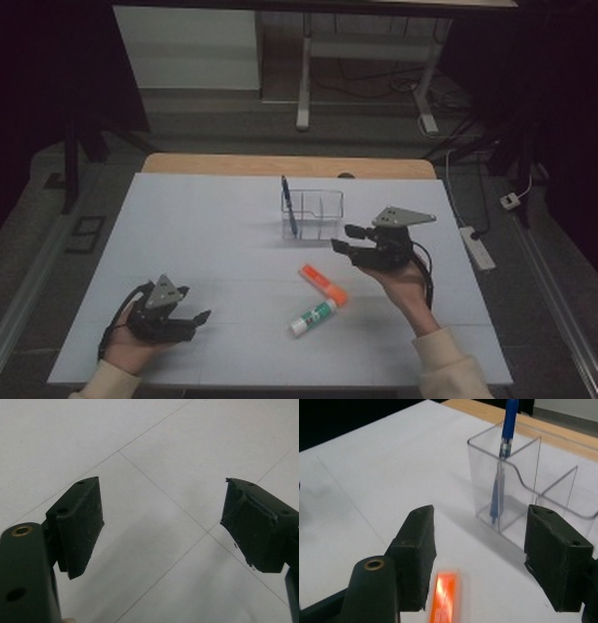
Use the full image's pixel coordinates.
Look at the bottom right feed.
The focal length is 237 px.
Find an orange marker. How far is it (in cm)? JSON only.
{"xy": [442, 609], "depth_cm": 19.8}
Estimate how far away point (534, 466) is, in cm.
24.3
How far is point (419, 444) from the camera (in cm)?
44.0
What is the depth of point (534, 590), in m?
0.217
